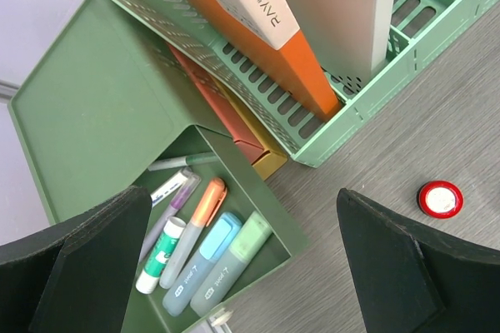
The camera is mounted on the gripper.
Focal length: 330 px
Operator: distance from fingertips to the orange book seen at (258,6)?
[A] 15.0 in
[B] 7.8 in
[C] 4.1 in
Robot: C
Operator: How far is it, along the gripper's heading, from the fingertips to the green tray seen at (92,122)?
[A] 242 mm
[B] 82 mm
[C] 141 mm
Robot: C
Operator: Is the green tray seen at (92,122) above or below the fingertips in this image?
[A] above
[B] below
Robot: A
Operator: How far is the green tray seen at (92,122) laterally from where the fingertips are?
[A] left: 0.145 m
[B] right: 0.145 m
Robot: A
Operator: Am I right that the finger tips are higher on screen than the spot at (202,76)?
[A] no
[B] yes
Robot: A
